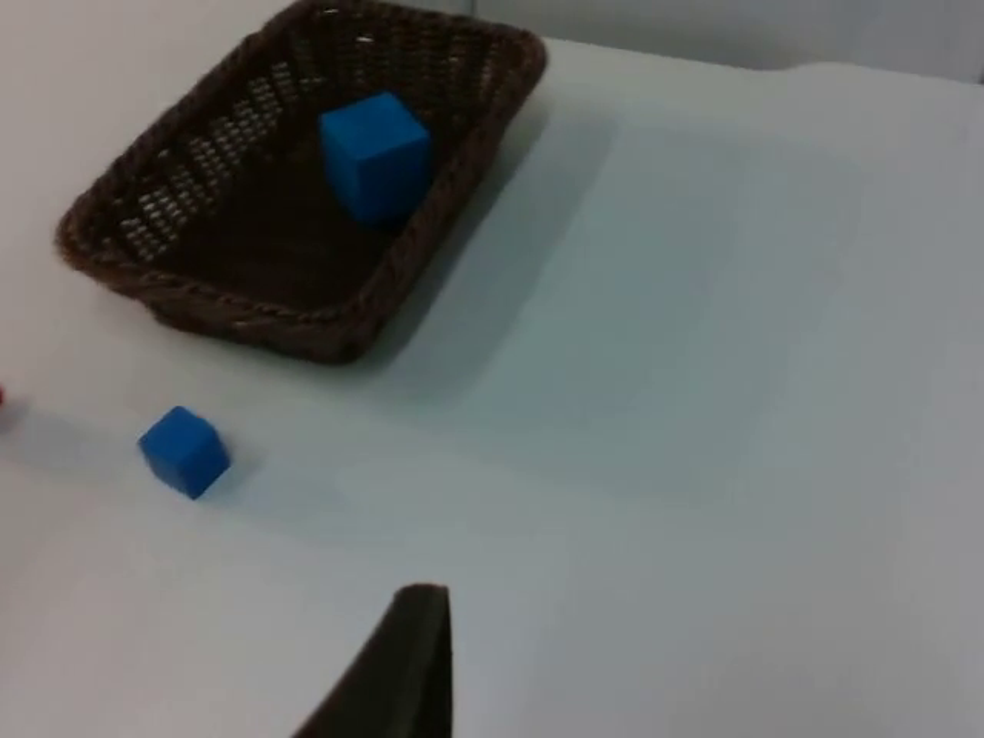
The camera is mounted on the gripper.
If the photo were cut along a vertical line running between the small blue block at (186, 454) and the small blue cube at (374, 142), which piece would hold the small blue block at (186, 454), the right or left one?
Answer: left
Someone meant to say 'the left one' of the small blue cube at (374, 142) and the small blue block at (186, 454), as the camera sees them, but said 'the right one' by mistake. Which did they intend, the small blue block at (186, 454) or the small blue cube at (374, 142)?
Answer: the small blue block
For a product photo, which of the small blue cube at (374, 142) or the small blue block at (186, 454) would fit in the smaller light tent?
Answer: the small blue block
